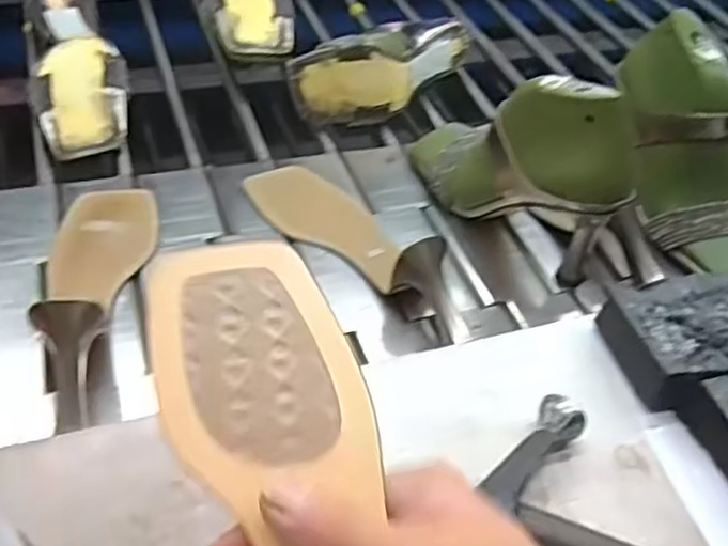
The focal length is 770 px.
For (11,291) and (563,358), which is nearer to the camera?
(563,358)

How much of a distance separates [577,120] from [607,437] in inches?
9.13

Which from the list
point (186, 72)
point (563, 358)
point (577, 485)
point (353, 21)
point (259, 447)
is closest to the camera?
point (259, 447)

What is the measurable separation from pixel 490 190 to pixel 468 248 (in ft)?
0.170

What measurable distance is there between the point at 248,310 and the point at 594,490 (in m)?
0.237

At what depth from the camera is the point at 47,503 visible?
0.386 metres

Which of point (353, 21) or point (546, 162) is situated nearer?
point (546, 162)

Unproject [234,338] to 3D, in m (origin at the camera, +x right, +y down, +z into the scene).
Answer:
(-0.053, 0.027, 0.315)

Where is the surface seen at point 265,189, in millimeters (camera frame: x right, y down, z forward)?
(-86, -73, 672)

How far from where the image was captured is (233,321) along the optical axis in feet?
1.043

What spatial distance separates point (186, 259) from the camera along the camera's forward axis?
32.9 cm

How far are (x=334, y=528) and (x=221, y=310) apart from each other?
0.102 meters

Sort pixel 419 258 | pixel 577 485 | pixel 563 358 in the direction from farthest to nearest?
pixel 419 258 > pixel 563 358 > pixel 577 485

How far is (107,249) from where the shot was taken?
1.959ft

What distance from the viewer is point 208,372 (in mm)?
306

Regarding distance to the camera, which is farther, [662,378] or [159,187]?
[159,187]

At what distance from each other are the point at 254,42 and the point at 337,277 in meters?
0.289

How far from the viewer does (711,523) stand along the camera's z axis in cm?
42.8

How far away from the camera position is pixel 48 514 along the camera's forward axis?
38.2 cm

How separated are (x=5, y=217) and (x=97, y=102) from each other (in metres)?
0.135

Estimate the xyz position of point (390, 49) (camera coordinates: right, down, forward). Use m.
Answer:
(0.027, -0.222, 0.768)

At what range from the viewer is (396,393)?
19.83 inches

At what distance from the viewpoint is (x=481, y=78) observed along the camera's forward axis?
93.7 centimetres
